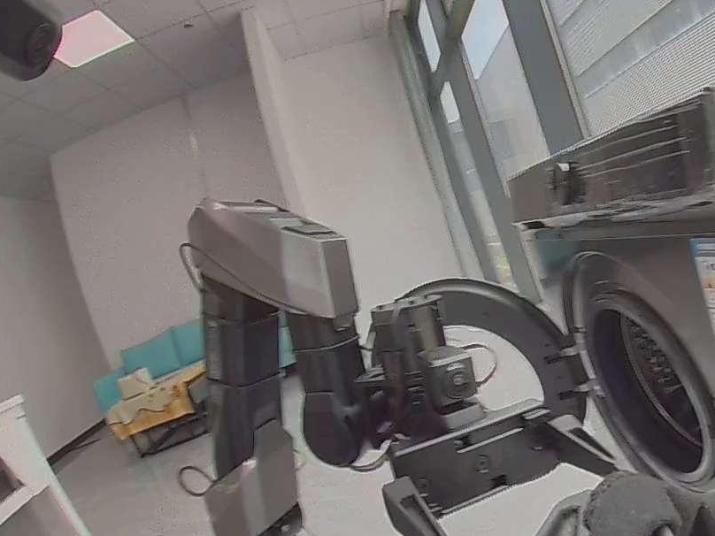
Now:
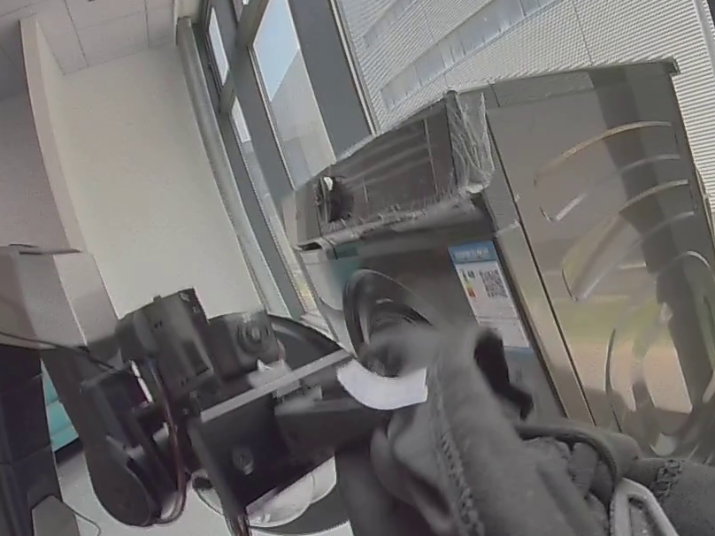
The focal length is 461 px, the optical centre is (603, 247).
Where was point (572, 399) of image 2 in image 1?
out of view
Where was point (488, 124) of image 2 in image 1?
out of view
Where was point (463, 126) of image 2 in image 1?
out of view
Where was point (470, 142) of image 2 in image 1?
out of view
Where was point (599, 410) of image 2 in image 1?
out of view
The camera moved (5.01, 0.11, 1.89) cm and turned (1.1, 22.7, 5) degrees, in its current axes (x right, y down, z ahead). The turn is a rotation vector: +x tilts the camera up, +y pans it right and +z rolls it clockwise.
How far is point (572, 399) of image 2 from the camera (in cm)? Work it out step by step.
In image 1: out of view, so can't triangulate
Depth by eye ≈ 40.4 cm
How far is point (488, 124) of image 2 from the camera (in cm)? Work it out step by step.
In image 1: out of view, so can't triangulate
Depth by eye ≈ 35.4 cm
